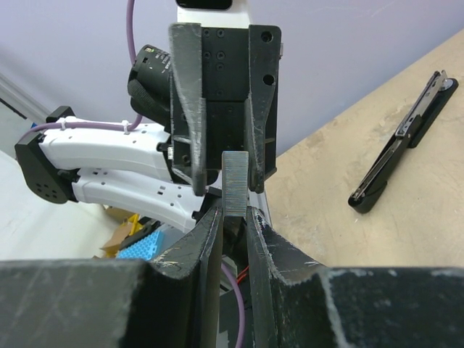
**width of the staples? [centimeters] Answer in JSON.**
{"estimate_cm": 1.3}

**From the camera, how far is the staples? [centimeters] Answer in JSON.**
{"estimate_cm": 13.9}

